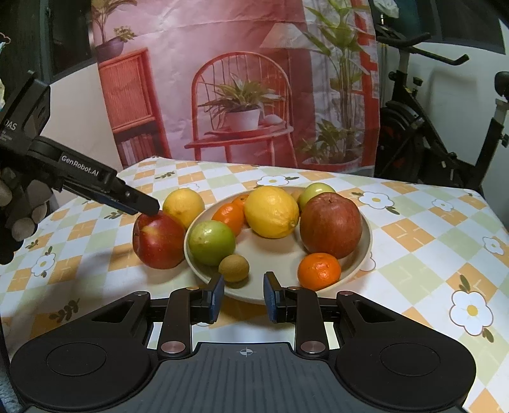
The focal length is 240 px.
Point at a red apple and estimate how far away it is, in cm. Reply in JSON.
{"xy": [158, 235], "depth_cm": 22.5}
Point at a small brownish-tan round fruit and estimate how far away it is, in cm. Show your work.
Pixel: (234, 267)
Edges: (228, 256), (240, 280)
Apparent span = sqrt((240 - 228)^2 + (280 - 256)^2) = 27 px
True span: about 2.4 cm
Distance from the camera = focal length * true span / apparent span = 240 * 2.4 / 27 = 21.3 cm
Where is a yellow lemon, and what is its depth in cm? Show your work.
Pixel: (271, 211)
Edges: (244, 212), (298, 212)
Apparent span = 298 - 244 = 54 px
True span: about 5.7 cm
Distance from the camera = focal length * true span / apparent span = 240 * 5.7 / 54 = 25.3 cm
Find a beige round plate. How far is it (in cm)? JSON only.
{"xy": [282, 255], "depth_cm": 24.0}
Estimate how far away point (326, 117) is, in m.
0.960
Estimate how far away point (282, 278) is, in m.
0.214
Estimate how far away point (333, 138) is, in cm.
102.1
